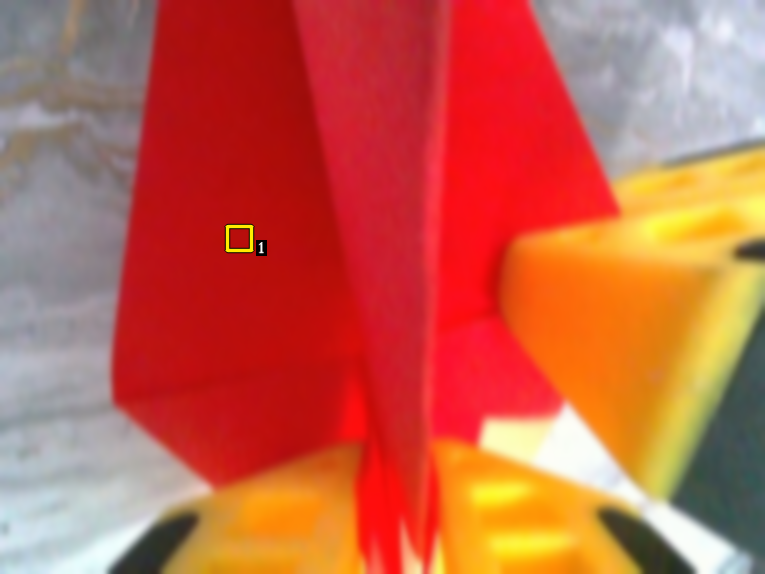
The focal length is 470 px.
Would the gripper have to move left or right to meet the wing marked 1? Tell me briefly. Going by the photo, left.
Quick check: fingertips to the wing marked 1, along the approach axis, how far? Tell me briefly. The wing marked 1: 0.5 cm.
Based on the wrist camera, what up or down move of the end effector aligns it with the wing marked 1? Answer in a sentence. Go 4.5 cm up.
